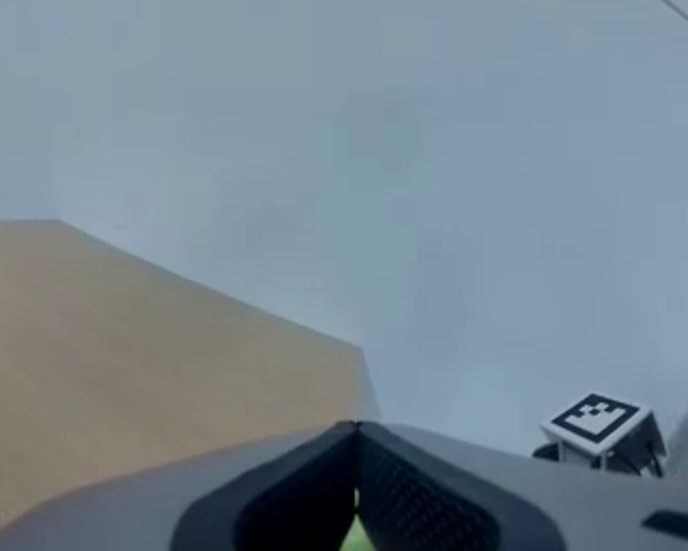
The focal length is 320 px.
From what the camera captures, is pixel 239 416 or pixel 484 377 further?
pixel 484 377

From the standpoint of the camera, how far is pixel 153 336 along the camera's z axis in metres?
0.502

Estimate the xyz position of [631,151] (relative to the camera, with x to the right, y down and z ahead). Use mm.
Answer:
(777, -328, 668)

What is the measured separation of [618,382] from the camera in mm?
768

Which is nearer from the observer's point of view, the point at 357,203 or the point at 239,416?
the point at 239,416

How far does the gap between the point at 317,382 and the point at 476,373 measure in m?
0.457

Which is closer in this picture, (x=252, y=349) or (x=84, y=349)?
(x=84, y=349)

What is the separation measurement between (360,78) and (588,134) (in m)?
0.603

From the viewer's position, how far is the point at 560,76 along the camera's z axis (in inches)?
25.83

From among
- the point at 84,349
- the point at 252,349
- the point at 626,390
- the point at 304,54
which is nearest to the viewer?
the point at 84,349

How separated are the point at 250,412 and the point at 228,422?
41 mm

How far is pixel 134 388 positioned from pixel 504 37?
1047 mm

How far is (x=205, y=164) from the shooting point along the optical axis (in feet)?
2.485

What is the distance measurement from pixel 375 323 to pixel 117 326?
0.553 metres

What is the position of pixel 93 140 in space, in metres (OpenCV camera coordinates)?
(-0.733, -0.385, 0.768)

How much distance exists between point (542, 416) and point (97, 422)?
1.007 m

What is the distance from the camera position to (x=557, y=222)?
2.354 feet

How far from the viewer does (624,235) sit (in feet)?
2.314

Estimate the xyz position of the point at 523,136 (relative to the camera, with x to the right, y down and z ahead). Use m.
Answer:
(0.439, -0.337, 0.692)

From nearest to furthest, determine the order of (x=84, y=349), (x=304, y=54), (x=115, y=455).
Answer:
1. (x=115, y=455)
2. (x=84, y=349)
3. (x=304, y=54)

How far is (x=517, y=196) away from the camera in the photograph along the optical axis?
28.21 inches

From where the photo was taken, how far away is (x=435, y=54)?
67.6 cm

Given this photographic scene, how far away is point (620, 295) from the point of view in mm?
731
